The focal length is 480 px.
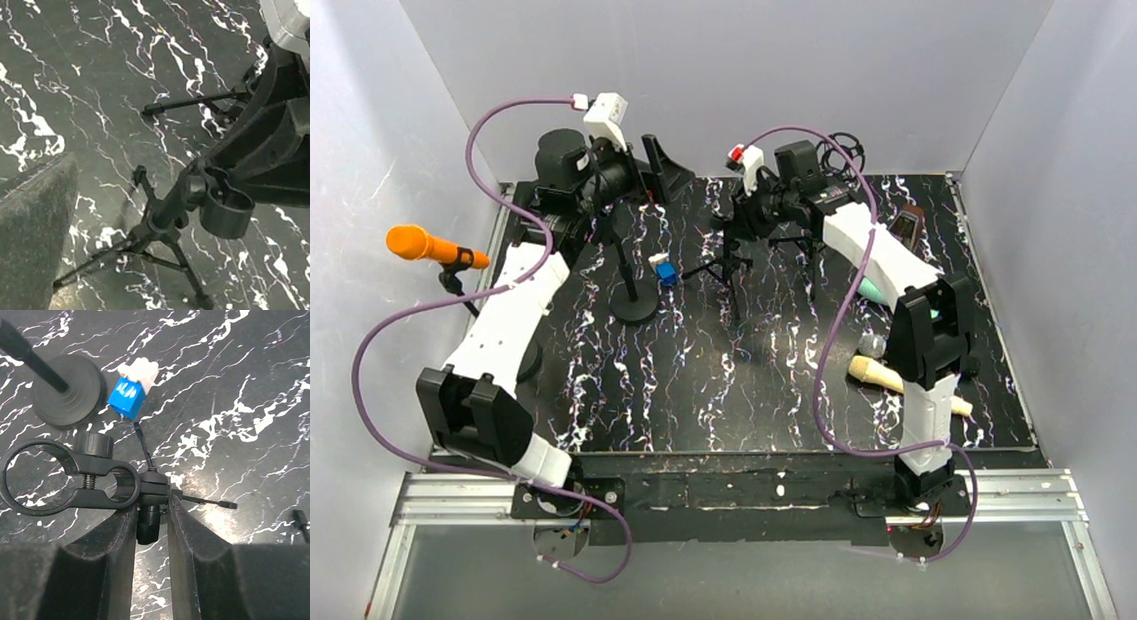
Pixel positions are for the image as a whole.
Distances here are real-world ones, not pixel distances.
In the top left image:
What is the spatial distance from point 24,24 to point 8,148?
158 millimetres

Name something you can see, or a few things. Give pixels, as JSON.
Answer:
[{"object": "tripod", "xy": [149, 233]}]

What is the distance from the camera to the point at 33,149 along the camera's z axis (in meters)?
0.511

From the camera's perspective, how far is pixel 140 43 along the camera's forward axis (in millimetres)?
606

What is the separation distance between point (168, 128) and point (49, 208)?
0.441m

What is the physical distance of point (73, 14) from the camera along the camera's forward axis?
592mm

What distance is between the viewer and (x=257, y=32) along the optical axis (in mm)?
677

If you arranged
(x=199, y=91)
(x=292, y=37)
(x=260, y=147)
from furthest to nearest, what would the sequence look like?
(x=199, y=91), (x=260, y=147), (x=292, y=37)

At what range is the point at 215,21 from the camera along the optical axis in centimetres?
66.2

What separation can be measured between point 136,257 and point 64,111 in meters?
0.176

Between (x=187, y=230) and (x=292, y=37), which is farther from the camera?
(x=187, y=230)

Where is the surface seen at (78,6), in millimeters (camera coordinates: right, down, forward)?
(-96, -187, 599)

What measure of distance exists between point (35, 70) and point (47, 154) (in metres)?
0.102

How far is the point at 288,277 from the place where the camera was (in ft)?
1.766

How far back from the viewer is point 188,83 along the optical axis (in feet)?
1.979

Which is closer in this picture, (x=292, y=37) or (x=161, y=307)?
(x=292, y=37)

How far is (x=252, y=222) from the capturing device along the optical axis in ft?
1.810

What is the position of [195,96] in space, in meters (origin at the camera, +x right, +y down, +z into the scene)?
(0.052, -0.075, 0.599)
